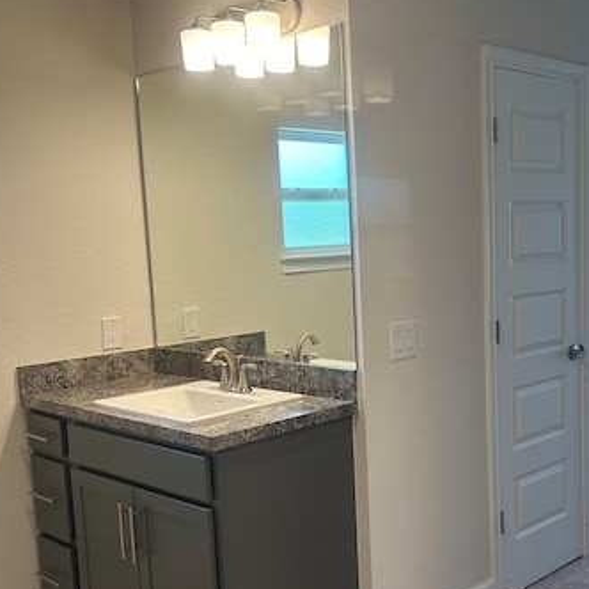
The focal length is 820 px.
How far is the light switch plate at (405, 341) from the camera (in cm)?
263.3
